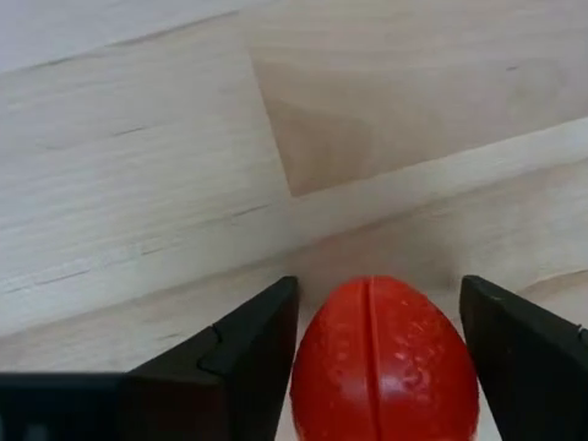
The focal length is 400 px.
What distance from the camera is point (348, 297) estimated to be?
8.3 centimetres

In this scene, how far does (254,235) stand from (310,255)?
1.5 centimetres

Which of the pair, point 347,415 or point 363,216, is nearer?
point 347,415

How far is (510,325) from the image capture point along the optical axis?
0.238 feet

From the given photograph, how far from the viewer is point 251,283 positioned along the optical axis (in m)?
0.10

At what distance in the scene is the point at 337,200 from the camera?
3.85 inches

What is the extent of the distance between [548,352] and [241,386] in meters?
0.05

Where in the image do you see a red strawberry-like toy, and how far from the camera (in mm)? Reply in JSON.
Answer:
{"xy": [385, 355], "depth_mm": 72}

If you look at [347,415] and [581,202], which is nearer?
[347,415]

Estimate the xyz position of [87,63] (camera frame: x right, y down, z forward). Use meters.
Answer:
(-0.045, -0.035, 0.091)

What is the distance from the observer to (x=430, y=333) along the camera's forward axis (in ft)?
0.25

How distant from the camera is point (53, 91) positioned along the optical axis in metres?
0.09

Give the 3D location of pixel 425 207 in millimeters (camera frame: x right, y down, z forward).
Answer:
(34, -3, 98)

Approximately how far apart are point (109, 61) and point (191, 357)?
67 mm

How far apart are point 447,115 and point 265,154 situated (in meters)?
0.04

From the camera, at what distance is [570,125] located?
92mm

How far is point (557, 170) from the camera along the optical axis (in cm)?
9.4

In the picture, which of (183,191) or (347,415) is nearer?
(347,415)
